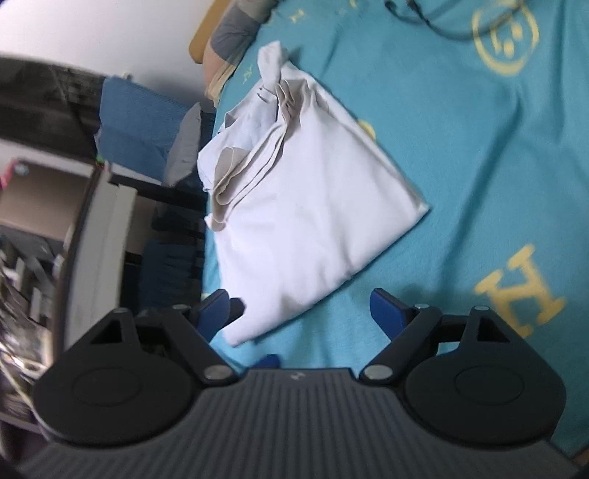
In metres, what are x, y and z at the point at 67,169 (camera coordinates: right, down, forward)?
(-1.805, -0.472, 1.530)

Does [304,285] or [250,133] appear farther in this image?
[250,133]

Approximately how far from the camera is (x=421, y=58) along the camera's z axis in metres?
0.204

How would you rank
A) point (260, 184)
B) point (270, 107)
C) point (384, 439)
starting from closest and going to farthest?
1. point (384, 439)
2. point (260, 184)
3. point (270, 107)

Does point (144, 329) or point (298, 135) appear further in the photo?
point (298, 135)

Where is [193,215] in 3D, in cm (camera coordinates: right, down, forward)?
(-51.7, -7.2, 126.8)

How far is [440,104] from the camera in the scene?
17.7 cm

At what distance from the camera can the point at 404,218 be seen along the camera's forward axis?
0.173 metres

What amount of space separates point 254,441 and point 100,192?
103.5cm

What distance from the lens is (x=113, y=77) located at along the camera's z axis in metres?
0.903

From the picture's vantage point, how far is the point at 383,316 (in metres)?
0.119

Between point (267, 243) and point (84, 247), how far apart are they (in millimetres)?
764

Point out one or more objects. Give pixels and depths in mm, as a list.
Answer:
- blue box [136, 114]: 1102 mm
- plaid pillow [231, 32]: 646 mm
- teal bedspread [478, 165]: 144 mm

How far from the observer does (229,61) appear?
0.700 m

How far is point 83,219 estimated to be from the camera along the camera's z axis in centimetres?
70.1

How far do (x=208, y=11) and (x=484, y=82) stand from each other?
3.811 feet

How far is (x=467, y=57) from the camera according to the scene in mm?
166

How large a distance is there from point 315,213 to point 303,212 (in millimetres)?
16
